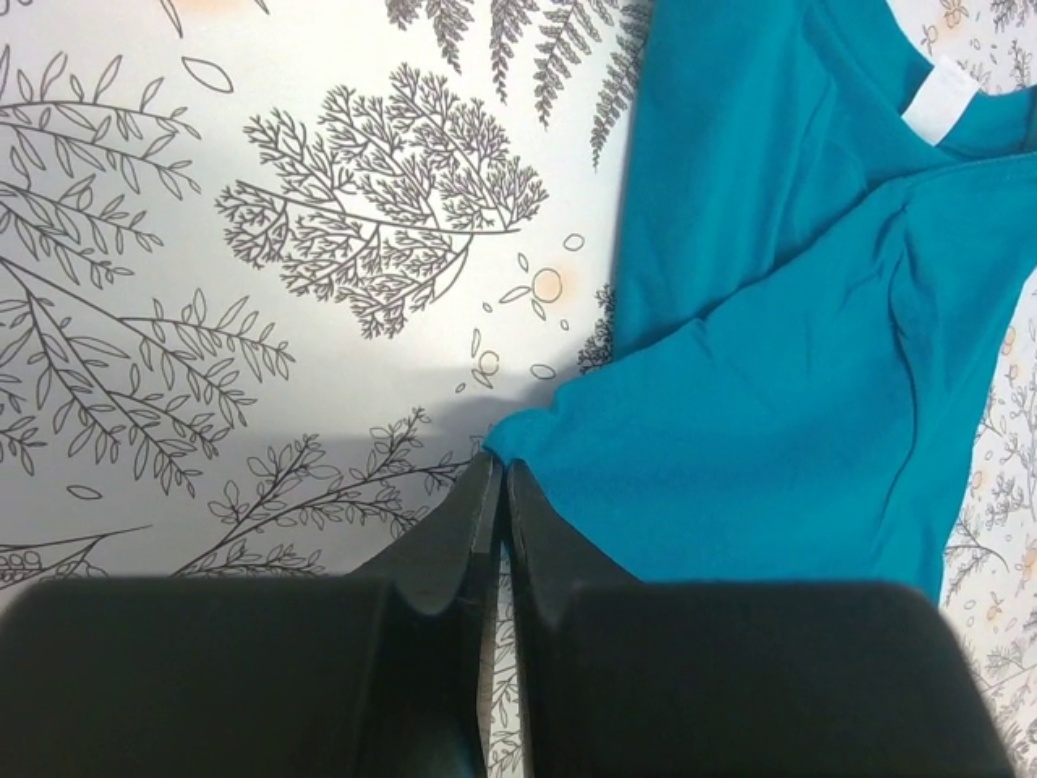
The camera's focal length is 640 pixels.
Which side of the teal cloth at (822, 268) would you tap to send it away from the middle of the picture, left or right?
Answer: Left
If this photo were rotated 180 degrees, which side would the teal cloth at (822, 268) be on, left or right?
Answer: Left
